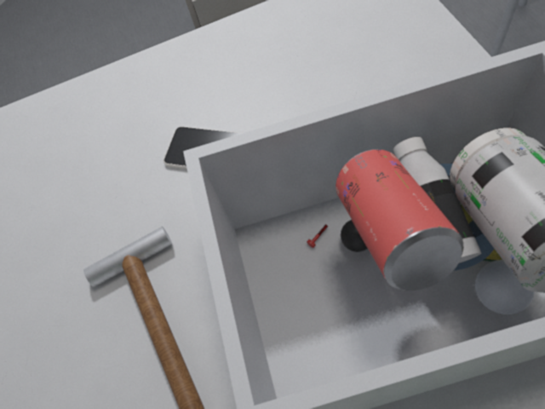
Q: Estimate how far the can located at <398, 221> lies from the jar located at <507, 198> in the physical scene. Tell me briefly.
A: Straight line: 9.5 centimeters.
Q: Out of the ball located at <501, 289> and the jar located at <507, 198>, which is closer in? Tell me briefly.
A: The jar is in front.
Q: How far off is point <333, 134> from whoever took this picture? Tell me briefly.
A: Roughly 49.0 centimeters from the viewpoint.
Q: Which of these two is further from the camera: the can located at <398, 221>, point <340, 225>? Tell me briefly.
A: Point <340, 225>, it's more distant.
Q: From this vantage point, how far off is the hammer located at <150, 309>? Tell me briefly.
A: The hammer located at <150, 309> sits about 55.2 centimeters away.
Q: Which of these two is further from the camera: point <134, 286>, point <456, 87>? Tell me briefly.
A: Point <134, 286> is the more distant one.
Q: What's the camera depth reading for point <456, 386>? Tell me briefly.
A: The depth is 49.0 centimeters.
